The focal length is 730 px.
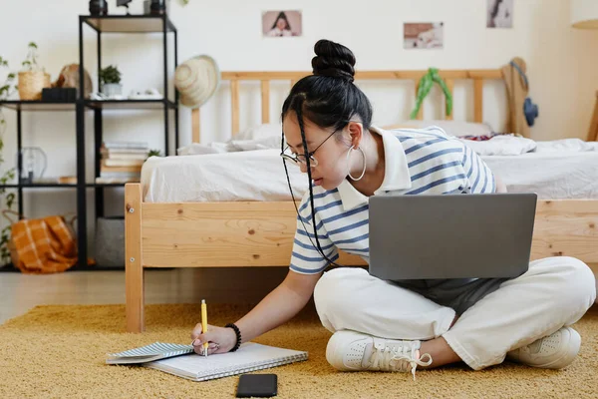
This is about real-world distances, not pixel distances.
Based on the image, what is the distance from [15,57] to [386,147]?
270cm

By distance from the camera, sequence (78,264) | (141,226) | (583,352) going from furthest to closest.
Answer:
(78,264) → (141,226) → (583,352)

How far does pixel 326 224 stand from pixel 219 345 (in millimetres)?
305

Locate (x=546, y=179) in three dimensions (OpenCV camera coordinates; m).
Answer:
(0.65, -0.05, 1.91)

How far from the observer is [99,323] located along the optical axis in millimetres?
1905

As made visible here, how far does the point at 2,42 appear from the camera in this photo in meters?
3.50

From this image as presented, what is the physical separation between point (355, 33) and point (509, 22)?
731 mm

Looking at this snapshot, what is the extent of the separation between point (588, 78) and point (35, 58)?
265 cm

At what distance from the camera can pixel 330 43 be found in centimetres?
130

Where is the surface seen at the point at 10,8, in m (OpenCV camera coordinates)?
(-1.38, -0.92, 3.49)

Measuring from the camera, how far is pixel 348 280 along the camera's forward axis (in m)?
1.31

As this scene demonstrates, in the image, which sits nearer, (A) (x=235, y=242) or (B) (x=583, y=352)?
(B) (x=583, y=352)

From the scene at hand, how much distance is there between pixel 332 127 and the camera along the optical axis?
127 centimetres

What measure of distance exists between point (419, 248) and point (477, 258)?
106mm

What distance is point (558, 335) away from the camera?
1.29 m

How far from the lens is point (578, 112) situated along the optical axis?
11.4 ft

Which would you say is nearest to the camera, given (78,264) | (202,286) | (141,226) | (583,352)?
(583,352)

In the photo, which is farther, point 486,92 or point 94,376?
point 486,92

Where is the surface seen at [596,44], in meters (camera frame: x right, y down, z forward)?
(1.40, -0.73, 3.43)

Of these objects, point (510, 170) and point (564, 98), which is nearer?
point (510, 170)

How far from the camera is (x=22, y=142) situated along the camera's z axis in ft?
11.5

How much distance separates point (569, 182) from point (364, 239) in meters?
0.78

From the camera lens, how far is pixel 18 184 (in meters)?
3.29
